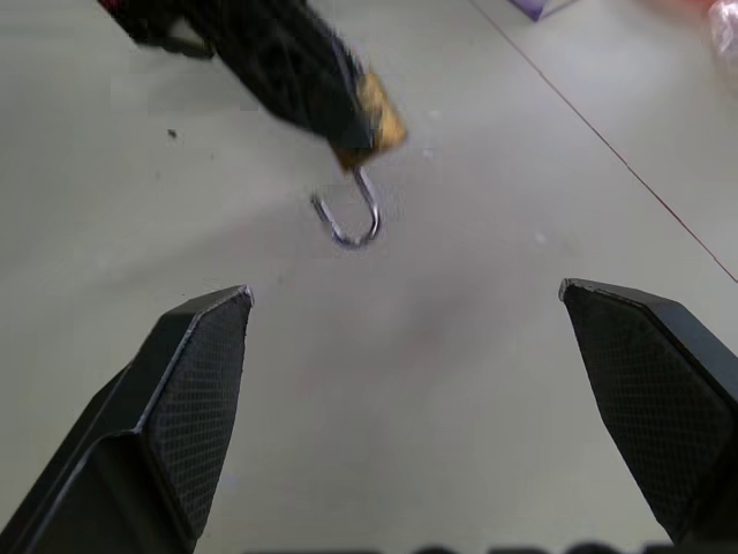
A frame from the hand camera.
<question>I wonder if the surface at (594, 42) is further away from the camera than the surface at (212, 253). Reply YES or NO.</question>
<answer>YES</answer>
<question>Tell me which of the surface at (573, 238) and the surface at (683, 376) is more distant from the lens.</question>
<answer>the surface at (573, 238)</answer>
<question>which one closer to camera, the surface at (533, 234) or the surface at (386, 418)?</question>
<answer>the surface at (386, 418)</answer>
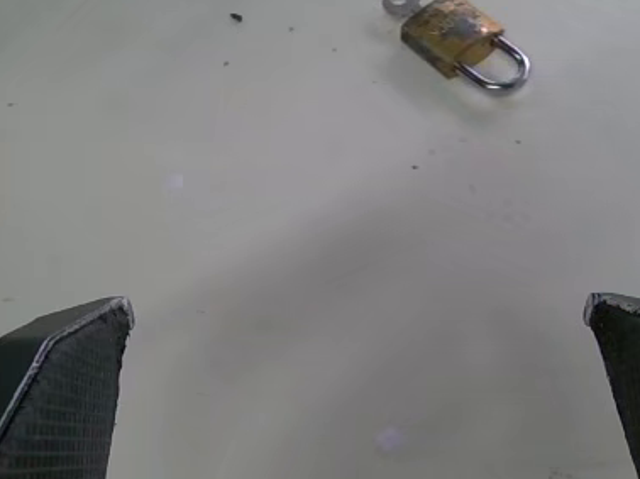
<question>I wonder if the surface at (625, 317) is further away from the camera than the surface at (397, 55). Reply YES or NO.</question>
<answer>NO</answer>
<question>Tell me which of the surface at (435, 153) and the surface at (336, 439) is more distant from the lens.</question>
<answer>the surface at (435, 153)</answer>
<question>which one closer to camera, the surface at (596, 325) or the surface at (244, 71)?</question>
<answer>the surface at (596, 325)</answer>
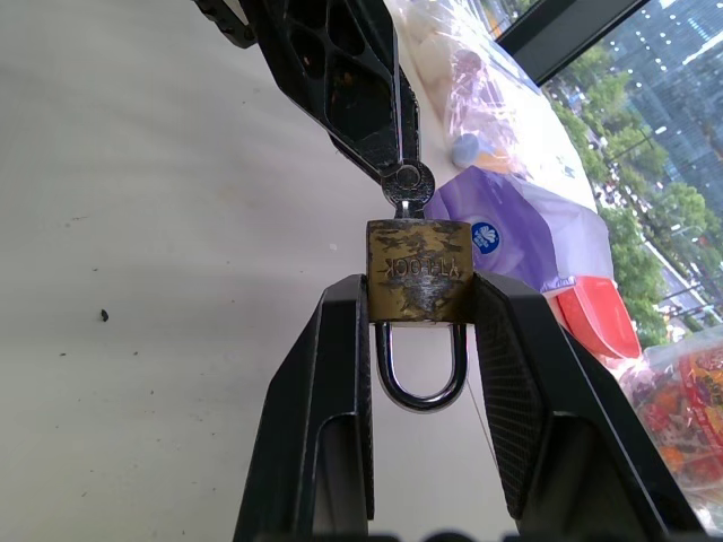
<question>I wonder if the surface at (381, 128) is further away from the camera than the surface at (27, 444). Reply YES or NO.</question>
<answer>NO</answer>
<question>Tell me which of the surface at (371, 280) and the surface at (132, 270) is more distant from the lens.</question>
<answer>the surface at (132, 270)</answer>
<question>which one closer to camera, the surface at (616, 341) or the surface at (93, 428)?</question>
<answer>the surface at (93, 428)</answer>
